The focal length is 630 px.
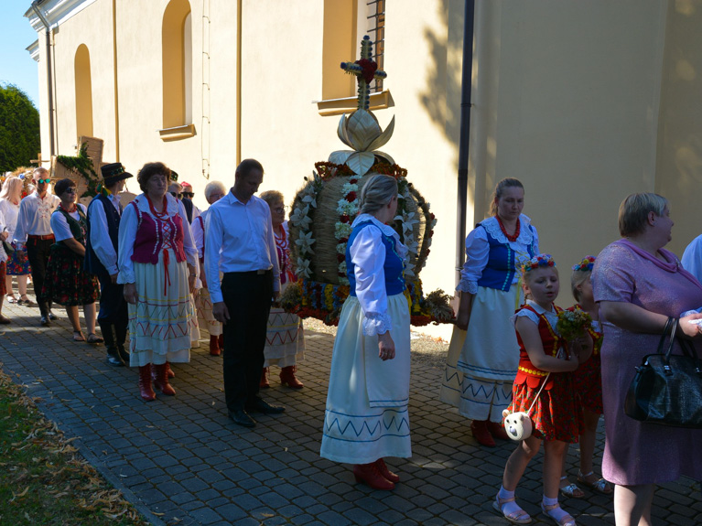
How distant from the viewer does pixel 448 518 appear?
3.71 meters

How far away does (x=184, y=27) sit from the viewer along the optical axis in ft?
52.2

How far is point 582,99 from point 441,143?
1.77 metres

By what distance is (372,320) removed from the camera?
369 centimetres

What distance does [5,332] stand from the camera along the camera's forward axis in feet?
28.1

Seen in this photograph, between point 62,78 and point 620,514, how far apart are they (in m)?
23.7

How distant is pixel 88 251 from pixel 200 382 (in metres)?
1.99

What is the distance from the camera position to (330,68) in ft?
33.0

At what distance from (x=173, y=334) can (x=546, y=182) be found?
4.66 metres

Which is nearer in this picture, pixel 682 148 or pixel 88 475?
pixel 88 475

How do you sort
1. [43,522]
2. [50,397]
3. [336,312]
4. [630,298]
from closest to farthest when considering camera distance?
1. [630,298]
2. [43,522]
3. [336,312]
4. [50,397]

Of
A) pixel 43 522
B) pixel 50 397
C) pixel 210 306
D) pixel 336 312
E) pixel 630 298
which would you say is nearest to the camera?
pixel 630 298

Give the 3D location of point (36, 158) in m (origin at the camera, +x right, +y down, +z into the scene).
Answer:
(-18.18, -6.03, 36.41)

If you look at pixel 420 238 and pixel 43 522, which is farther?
pixel 420 238

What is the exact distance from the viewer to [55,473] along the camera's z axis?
426 cm

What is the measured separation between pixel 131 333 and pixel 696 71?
707 centimetres

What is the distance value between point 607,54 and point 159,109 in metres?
11.6

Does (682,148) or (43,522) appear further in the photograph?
(682,148)

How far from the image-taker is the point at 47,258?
30.5 ft

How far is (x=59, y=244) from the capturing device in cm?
802

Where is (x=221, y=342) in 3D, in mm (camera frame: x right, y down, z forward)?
(-1568, 968, 7666)

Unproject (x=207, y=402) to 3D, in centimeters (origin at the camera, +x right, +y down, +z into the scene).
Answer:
(-133, 129, 583)

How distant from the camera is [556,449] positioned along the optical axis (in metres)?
3.54
